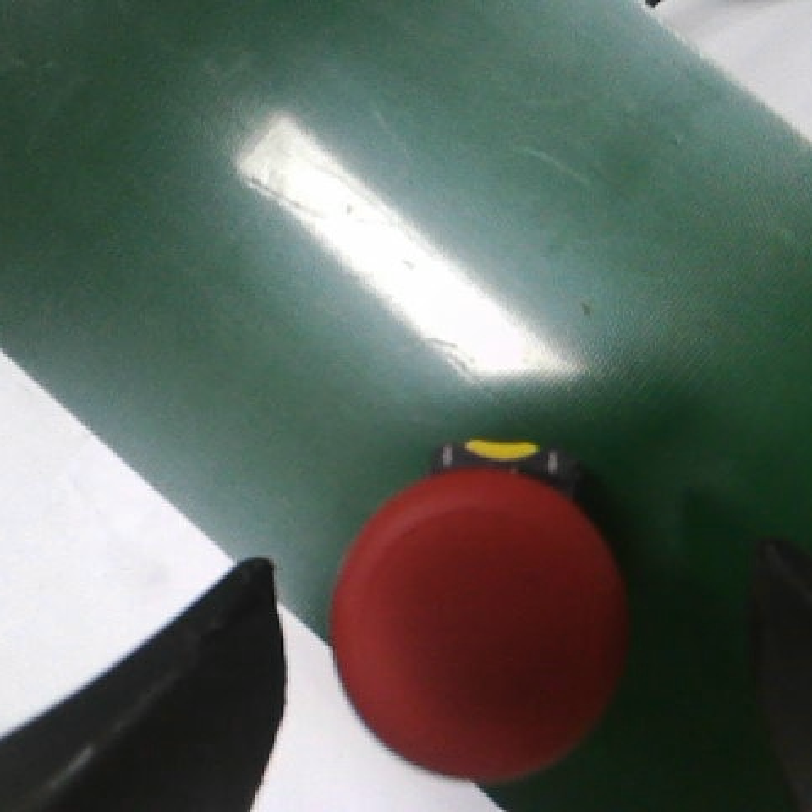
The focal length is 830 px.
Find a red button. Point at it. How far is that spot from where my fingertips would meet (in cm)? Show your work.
Where the fingertips would meet: pixel (528, 615), depth ≈ 11.7 cm
Red button: pixel (481, 625), depth ≈ 11.9 cm
Ahead = object depth - fingertip depth = 11.9 - 11.7 = 0.2 cm
Right of the fingertips ≈ -0.7 cm
Down from the fingertips ≈ 0.2 cm
Straight-line distance = √(ahead² + right² + down²) = √(0.2² + (-0.7)² + 0.2²) = 0.8 cm
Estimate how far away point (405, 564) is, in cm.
12.1
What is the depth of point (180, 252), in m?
0.188
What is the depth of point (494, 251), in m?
0.182
